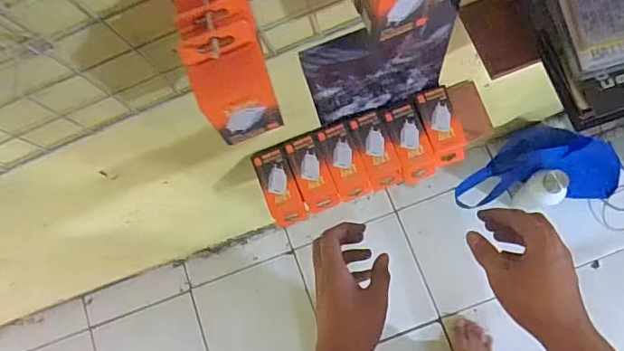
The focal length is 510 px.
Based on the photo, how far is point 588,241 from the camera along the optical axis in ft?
4.33

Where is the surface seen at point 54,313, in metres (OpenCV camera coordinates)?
(-0.709, 0.380, 1.413)

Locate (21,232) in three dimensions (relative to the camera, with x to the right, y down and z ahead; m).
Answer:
(-0.502, 0.098, 0.884)

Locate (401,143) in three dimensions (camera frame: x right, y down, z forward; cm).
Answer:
(14.5, -5.2, 83.4)

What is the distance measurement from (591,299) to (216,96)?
1248mm

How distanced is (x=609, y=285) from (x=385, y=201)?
59.7 cm

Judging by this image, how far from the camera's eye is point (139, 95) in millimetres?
565

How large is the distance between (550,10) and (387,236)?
2.995 feet

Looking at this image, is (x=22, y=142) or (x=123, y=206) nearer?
(x=22, y=142)

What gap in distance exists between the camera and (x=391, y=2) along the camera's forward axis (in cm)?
41.0

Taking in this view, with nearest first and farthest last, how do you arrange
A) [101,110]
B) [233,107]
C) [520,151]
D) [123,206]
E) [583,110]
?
[233,107]
[583,110]
[101,110]
[123,206]
[520,151]

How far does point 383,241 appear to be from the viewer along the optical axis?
1.38 metres

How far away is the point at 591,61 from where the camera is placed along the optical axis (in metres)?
0.51

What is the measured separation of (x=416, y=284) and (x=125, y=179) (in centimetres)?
84.9

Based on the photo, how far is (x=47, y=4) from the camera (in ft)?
1.29

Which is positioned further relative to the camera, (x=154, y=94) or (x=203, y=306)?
(x=203, y=306)

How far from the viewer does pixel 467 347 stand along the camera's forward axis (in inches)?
49.54

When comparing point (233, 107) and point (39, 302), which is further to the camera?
point (39, 302)

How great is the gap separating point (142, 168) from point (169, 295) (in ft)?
2.33

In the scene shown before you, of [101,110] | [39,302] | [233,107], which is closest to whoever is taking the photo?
[233,107]

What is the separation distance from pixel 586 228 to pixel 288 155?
0.91 m

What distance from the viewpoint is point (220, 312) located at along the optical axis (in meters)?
1.36

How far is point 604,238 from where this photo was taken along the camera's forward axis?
1.32 meters
